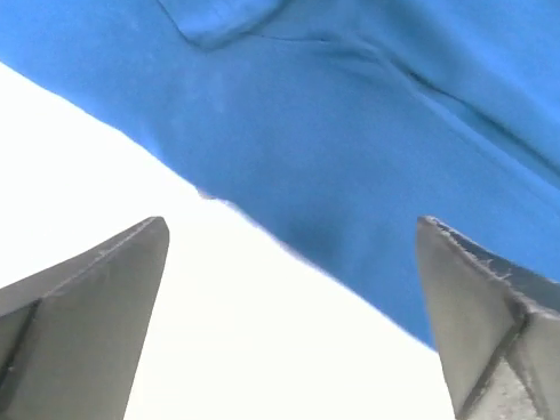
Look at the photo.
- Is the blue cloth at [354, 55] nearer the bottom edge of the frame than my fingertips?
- No.
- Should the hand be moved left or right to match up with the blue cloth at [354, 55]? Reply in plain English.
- To reach the blue cloth at [354, 55], the hand has to go right.
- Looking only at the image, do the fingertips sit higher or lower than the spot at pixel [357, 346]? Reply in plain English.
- In the image, the fingertips appear higher than the spot at pixel [357, 346].
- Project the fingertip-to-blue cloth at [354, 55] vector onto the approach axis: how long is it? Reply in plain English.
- For the fingertips to be even with the blue cloth at [354, 55], the arm must advance 103 mm.
